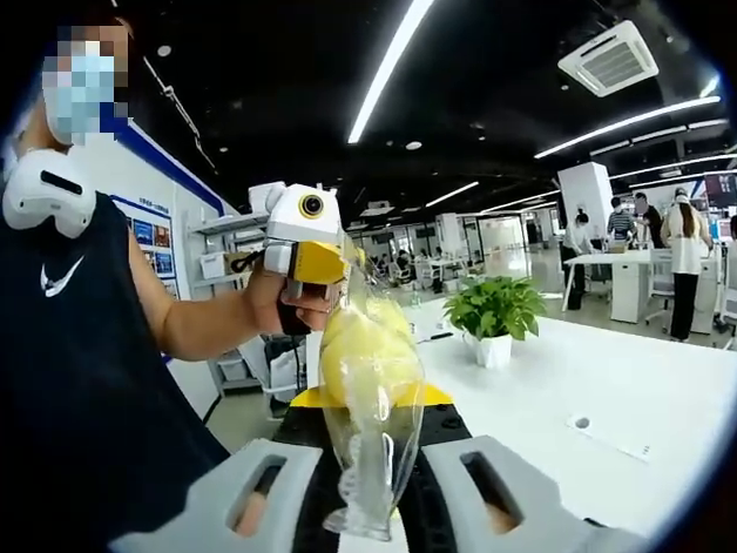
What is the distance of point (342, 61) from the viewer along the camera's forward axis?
1.479m

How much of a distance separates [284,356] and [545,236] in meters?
6.244

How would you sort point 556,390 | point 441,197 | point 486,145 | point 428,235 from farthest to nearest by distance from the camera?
point 428,235 → point 441,197 → point 486,145 → point 556,390

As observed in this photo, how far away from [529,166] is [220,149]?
553.2 centimetres

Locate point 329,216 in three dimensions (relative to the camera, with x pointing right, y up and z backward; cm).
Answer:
(-4.1, 6.2, -24.8)

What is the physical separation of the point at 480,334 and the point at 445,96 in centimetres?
257.2

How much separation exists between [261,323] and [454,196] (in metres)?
5.856

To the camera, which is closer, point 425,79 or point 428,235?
point 425,79

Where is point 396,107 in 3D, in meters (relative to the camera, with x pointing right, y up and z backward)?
(0.301, 1.890, -2.291)

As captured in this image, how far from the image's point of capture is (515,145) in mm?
3156

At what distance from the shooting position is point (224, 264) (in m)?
2.136

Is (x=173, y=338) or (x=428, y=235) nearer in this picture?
(x=173, y=338)

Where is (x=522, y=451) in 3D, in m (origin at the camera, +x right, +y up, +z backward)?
(0.331, -0.382, -0.355)

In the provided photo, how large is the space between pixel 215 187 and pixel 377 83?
2.703 m

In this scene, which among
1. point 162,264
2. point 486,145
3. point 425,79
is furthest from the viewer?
point 486,145

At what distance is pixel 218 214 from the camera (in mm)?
3105

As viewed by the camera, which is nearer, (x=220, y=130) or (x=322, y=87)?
(x=322, y=87)

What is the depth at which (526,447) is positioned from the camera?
0.360m

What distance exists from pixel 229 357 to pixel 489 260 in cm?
554.5

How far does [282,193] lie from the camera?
0.241 meters

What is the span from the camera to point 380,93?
1.734m

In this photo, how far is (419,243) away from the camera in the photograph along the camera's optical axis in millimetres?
5856

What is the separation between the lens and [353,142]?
9.055ft
